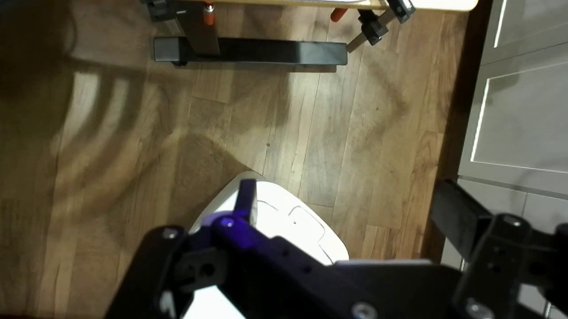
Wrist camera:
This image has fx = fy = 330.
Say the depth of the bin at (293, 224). 0.67 m.
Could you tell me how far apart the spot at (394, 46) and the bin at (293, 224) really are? 0.97 m.
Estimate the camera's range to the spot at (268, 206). 0.66 m.
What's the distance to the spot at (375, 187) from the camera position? 1.33 m.
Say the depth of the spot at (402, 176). 1.33 m.
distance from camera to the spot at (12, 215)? 1.18 m.
